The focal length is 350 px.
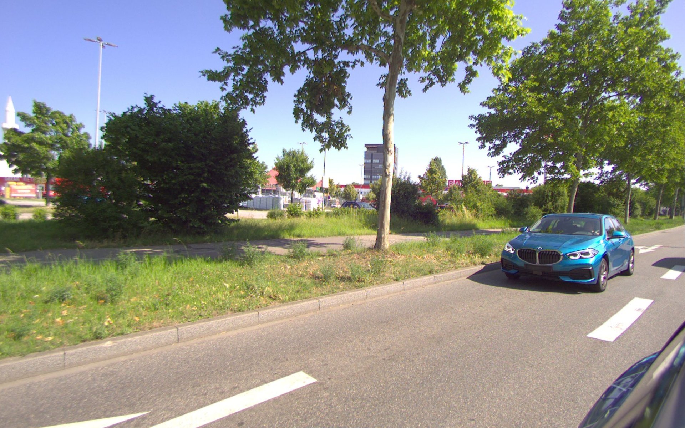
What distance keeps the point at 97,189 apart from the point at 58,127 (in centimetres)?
2112

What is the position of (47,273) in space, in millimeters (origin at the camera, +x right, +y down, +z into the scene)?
(-4761, 1002, 5816)

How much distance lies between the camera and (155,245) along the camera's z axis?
1075cm

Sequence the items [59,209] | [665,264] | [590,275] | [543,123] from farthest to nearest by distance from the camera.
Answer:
[543,123], [59,209], [665,264], [590,275]

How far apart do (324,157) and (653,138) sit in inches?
1129

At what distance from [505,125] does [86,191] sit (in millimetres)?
18897

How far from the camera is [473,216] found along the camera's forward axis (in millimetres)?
27215

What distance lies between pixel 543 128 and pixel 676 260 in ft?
26.4

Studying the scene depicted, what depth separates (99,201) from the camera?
10872mm

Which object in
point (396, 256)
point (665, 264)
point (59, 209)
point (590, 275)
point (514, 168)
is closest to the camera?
point (590, 275)

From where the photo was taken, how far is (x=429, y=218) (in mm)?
22656

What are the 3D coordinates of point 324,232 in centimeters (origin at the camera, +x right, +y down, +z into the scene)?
(-58, 98, 1589)

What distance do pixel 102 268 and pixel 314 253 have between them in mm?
4528

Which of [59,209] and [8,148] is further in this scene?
[8,148]

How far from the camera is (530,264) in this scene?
6.95 m

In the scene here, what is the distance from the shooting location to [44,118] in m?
26.8

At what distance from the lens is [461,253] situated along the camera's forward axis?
963 cm

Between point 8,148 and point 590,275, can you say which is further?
point 8,148

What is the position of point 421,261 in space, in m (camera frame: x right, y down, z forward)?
(2.01, 1.19, 8.54)

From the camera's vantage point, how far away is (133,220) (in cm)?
1126

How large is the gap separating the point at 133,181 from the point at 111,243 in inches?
79.5

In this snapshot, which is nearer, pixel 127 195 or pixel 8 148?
pixel 127 195

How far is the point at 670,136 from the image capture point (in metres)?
25.6
